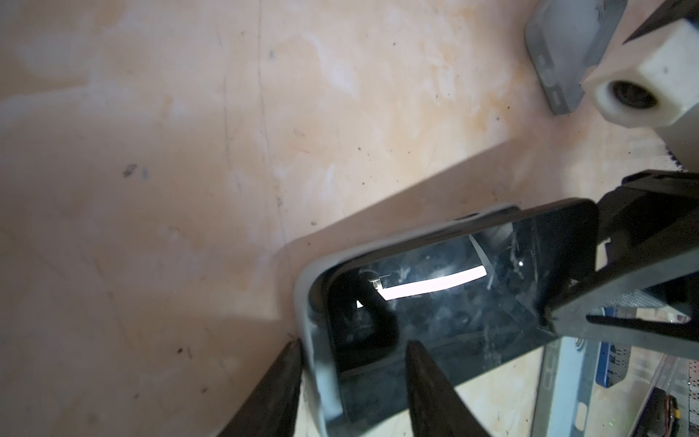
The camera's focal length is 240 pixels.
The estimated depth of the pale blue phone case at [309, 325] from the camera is 0.088 meters.
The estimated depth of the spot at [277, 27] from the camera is 0.090 meters.
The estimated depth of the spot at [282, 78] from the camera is 0.091 meters.
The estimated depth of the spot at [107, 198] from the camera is 0.070 meters.
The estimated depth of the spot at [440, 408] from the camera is 0.063 meters.
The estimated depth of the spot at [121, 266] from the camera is 0.072 meters.
